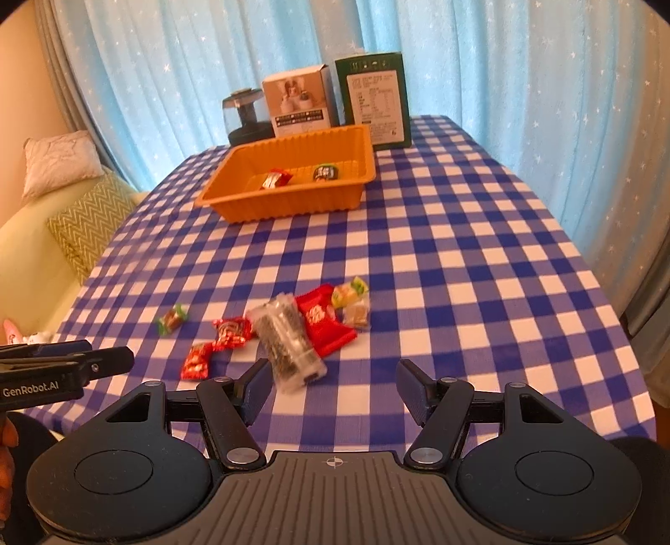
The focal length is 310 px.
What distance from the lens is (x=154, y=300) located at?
39.4 cm

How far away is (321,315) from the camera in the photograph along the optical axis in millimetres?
288

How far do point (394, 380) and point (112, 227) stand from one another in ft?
4.504

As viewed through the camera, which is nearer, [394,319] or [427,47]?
[394,319]

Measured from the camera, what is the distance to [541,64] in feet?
1.754

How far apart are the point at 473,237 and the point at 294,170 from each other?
36.8cm

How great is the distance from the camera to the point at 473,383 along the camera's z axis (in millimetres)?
240

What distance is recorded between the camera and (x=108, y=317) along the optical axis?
388 mm

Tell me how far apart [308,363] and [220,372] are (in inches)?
3.91

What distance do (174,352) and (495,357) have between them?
1.104ft

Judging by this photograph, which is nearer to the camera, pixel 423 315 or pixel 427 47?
pixel 423 315

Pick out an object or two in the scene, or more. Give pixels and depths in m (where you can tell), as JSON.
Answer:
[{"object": "dark glass jar", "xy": [245, 115]}, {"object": "red candy", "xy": [274, 179], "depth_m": 0.497}, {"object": "red wafer pack", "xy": [325, 325], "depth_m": 0.286}, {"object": "orange tray", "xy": [289, 206], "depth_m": 0.448}, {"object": "white box", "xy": [300, 101], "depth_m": 0.595}, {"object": "green candy", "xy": [325, 172], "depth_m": 0.509}]

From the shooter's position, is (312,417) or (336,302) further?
(336,302)

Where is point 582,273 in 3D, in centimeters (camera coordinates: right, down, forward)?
(29.7, -2.1, 28.9)

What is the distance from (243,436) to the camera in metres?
0.064

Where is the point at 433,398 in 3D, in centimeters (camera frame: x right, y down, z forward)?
(3.0, 3.3, 8.9)

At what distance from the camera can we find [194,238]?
0.484 metres

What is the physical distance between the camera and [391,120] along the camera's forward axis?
54.5cm
